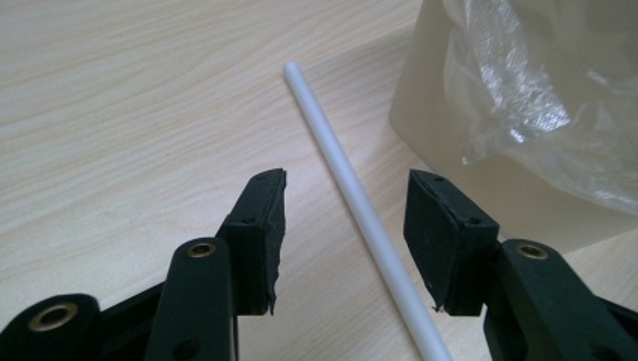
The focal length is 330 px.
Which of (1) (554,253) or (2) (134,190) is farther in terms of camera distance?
(2) (134,190)

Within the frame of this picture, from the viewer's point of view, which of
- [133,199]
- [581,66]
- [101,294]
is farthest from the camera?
[133,199]

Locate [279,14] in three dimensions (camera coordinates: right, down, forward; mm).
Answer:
(-33, -144, 283)

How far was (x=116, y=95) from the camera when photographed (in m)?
0.219

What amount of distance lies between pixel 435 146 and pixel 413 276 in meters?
0.077

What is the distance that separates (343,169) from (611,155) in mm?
121

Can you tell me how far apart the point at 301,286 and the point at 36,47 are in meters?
0.260

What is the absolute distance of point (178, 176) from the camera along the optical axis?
7.50 inches

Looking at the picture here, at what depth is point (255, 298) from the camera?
0.078 m

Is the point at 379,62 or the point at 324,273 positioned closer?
the point at 324,273

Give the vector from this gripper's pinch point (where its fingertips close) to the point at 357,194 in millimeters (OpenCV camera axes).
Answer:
(12, 2, 74)

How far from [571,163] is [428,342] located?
0.315 feet

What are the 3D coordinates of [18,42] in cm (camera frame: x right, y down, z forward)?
(-21.9, -10.1, 23.8)

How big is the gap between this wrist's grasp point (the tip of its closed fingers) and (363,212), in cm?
7.1

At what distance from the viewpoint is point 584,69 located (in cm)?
10.0

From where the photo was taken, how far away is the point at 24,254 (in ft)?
0.527

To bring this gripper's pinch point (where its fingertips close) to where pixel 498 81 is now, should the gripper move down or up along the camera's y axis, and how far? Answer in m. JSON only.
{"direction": "up", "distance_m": 0.041}

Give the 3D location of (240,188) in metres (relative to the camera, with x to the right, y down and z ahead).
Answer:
(-0.045, 0.005, 0.190)

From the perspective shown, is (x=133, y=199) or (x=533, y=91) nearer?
(x=533, y=91)

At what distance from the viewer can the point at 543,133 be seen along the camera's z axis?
11.0 cm

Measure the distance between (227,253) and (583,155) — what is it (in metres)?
0.118

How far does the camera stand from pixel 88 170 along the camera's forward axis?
188mm

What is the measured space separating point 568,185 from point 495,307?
73mm

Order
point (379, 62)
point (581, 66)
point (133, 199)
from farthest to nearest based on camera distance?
point (379, 62)
point (133, 199)
point (581, 66)

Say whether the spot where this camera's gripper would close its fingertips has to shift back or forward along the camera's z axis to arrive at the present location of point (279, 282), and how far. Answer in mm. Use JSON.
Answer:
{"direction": "forward", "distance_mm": 51}

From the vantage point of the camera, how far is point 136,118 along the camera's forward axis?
21.1 cm

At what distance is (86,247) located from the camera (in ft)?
0.542
